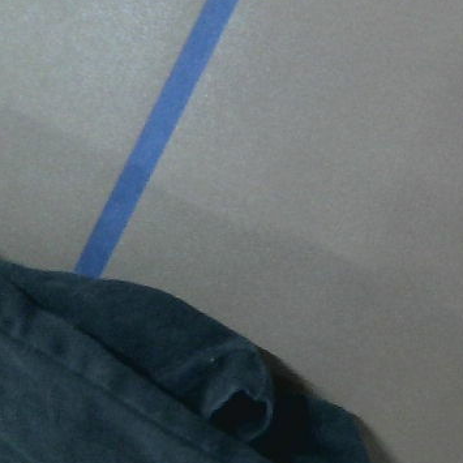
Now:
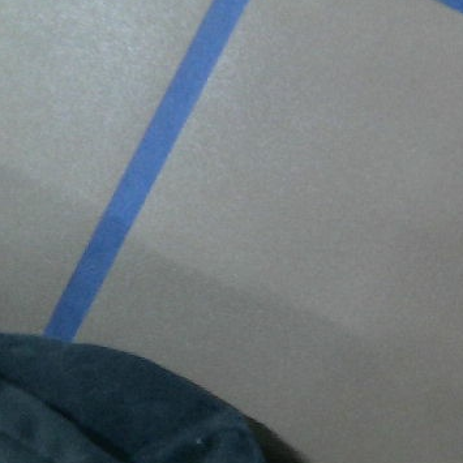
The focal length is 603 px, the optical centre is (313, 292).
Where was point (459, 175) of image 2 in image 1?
[451, 120]
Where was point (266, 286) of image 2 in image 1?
[275, 226]
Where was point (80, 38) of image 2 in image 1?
[103, 1]
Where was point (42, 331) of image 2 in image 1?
[73, 269]
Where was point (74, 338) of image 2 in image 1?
[102, 275]
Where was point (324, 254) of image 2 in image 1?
[327, 196]
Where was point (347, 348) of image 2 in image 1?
[348, 282]
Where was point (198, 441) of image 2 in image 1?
[212, 360]
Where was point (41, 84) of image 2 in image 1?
[68, 44]
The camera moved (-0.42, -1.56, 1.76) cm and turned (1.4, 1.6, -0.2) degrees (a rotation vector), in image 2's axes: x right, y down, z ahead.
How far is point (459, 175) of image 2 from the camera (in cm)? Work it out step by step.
Match in image 1: (451, 120)
Lens distortion: small
Without the rotation = (451, 120) rotated by (-1.4, -1.6, 0.2) degrees = (433, 137)
Shift in y = 137 - 175 = -38 px
Pixels from centre = 137 - 292 = -155 px
Depth = (focal length * move down - pixels from centre * move ahead) / shift = (603 * (-1.56) - (-155) * 1.76) / (-38) = (-940.68 - (-272.8)) / (-38) = -667.88 / (-38) = 17.6 cm
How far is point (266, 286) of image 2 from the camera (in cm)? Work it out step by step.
Match in image 1: (275, 226)
Lens distortion: small
Without the rotation = (275, 226) rotated by (-1.4, -1.6, 0.2) degrees = (258, 241)
Shift in y = 241 - 286 = -45 px
Pixels from centre = 241 - 292 = -51 px
Depth = (focal length * move down - pixels from centre * move ahead) / shift = (603 * (-1.56) - (-51) * 1.76) / (-45) = (-940.68 - (-89.76)) / (-45) = -850.92 / (-45) = 18.9 cm
